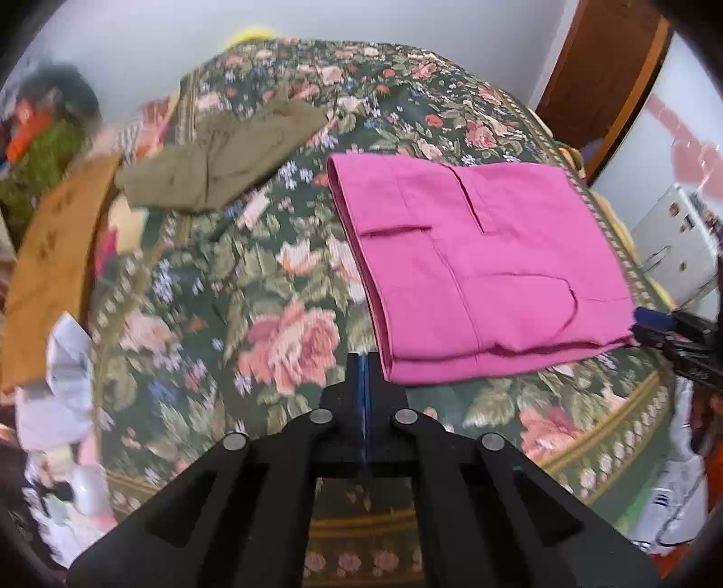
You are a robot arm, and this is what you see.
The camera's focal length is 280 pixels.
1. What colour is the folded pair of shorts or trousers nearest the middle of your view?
Pink
2. Measure how far the spot at (547, 350) and the flowered bedspread at (253, 290) are from each other. Use cm. Format: JSON
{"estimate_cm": 19.3}
3. Give the depth of the spot at (226, 197) relative to the camera. Use cm. Format: JSON
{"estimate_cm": 32.4}
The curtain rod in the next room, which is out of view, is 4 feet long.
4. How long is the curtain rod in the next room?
The curtain rod in the next room is 4 feet long.
5. If I'm looking through this camera, how far away is the flowered bedspread at (253, 290)? Use cm. Format: JSON
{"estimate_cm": 18.2}
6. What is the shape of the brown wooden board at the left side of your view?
Roughly rectangular
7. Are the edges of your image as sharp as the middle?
No, they're blurrier
